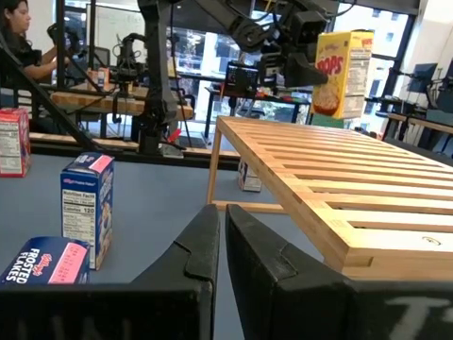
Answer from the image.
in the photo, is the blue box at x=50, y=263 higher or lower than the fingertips lower
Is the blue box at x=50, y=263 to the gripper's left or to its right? left
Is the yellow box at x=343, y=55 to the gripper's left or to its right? right
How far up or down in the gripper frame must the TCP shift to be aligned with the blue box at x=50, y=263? down by 58 mm
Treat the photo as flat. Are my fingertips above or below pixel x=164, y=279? above
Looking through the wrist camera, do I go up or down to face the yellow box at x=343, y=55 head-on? up
